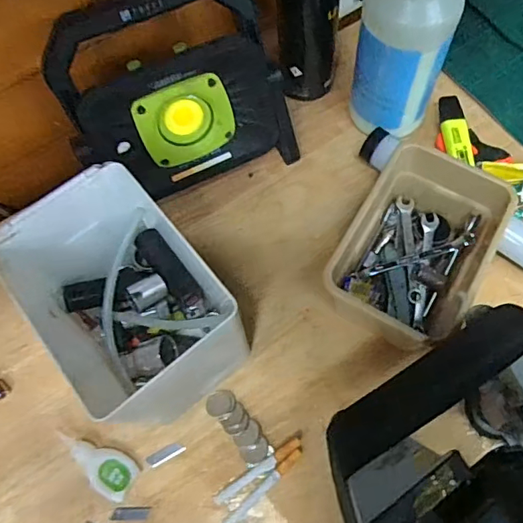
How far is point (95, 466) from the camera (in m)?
0.42
